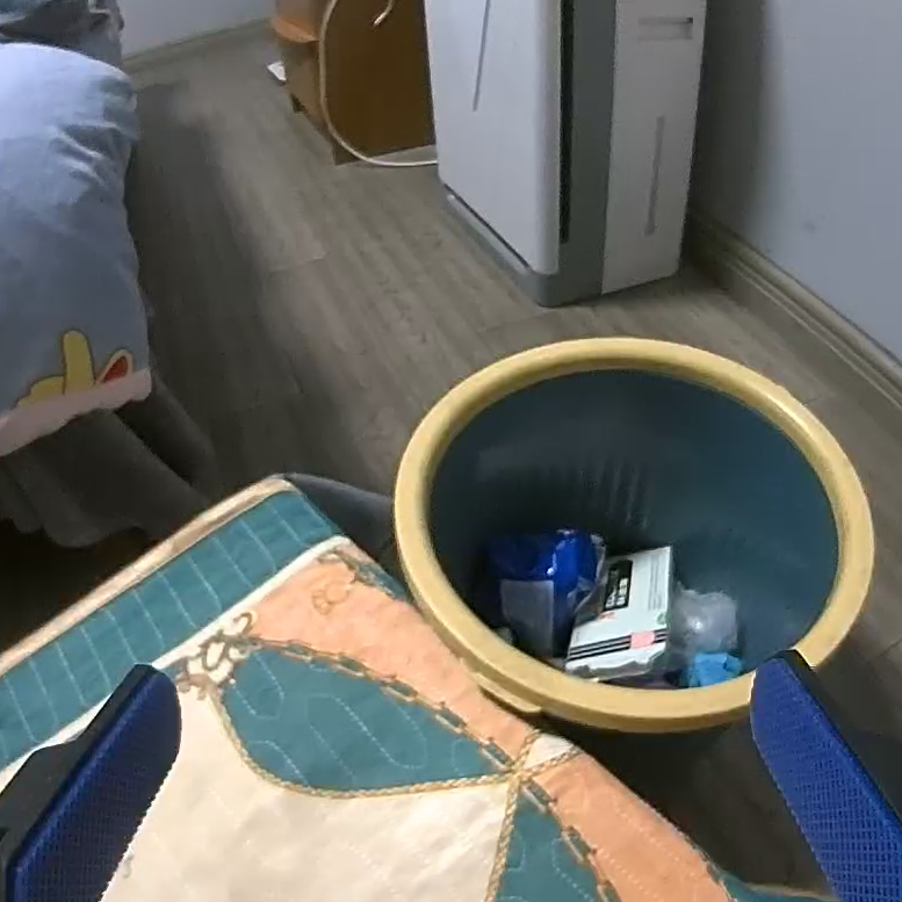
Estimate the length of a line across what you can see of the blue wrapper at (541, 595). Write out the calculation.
Actual span ≈ 7.3 cm
Edges: (491, 601), (594, 590)
Apparent span = √((594 − 491)² + (601 − 590)²) = 104 px
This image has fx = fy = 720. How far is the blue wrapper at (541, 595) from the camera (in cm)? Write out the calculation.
Distance = focal length × actual span ÷ apparent span = 720 × 7.3 ÷ 104 = 50.5 cm
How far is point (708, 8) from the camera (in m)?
0.771
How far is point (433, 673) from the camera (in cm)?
33.6
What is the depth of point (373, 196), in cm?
122.8
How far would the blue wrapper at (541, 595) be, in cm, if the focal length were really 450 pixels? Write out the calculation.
Distance = focal length × actual span ÷ apparent span = 450 × 7.3 ÷ 104 = 31.6 cm
